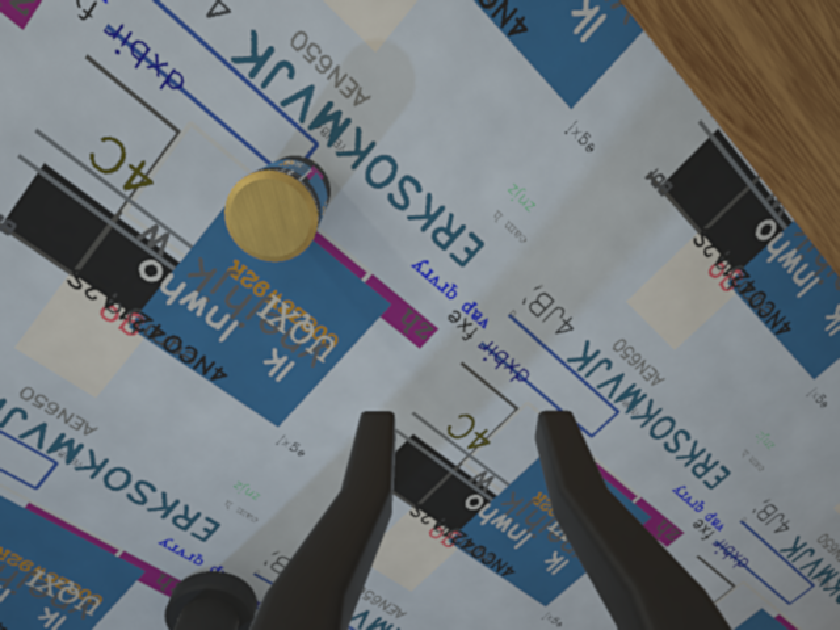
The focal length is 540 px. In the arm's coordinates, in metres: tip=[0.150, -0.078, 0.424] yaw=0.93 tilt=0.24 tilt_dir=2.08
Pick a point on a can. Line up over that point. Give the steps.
Can: at (278, 208)
Spot straight below the gripper: (393, 202)
Offset right in the picture ≈ -0.071 m
Offset up in the picture ≈ 0.018 m
Picture right, in the arm's axes = (cos(yaw), sin(yaw)) = (cos(0.93), sin(0.93)) = (0.598, 0.802)
Picture up, in the arm's axes = (-sin(yaw), cos(yaw)) = (-0.802, 0.598)
Move = offset right × picture right + offset up × picture up = -0.071 × (0.598, 0.802) + 0.018 × (-0.802, 0.598) = (-0.057, -0.046) m
Goal = tip + move = (0.150, -0.078) + (-0.057, -0.046) = (0.093, -0.124) m
Distance to move = √((-0.057)² + (-0.046)²) = 0.073 m
Already lined up (within 0.02 m)? 0.073 ≥ 0.02, so no
